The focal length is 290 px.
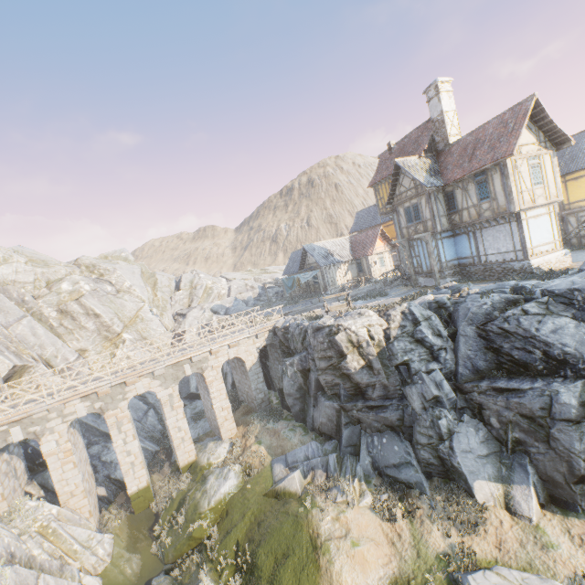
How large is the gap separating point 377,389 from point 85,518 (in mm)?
17619

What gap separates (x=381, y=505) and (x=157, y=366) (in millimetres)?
14406

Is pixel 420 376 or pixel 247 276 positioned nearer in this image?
pixel 420 376

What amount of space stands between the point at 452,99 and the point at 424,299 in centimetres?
1610

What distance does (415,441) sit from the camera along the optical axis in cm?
1424

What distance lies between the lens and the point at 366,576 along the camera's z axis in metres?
10.7

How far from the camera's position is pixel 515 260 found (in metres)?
18.0

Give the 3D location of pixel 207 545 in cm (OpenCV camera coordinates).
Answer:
(-395, 1167, 1351)

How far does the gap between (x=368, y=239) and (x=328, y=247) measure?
196 inches

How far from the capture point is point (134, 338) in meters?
32.5

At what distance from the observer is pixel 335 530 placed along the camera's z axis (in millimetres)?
12320

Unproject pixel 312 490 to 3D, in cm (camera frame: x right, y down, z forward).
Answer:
(97, 978, 1446)

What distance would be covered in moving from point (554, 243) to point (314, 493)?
65.8 feet

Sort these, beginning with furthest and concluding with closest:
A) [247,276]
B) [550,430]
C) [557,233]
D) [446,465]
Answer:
1. [247,276]
2. [557,233]
3. [446,465]
4. [550,430]

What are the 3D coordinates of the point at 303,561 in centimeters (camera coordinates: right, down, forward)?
(45, 1050, 1141)

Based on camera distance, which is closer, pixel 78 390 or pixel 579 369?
pixel 579 369

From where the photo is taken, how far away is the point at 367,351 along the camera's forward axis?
619 inches

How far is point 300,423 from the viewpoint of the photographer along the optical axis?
20.0 meters

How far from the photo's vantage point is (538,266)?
56.5 ft

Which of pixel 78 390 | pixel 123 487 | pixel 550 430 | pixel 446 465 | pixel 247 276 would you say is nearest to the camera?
pixel 550 430

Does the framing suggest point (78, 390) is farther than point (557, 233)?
No

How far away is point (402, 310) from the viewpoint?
1639cm

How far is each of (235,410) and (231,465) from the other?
715cm
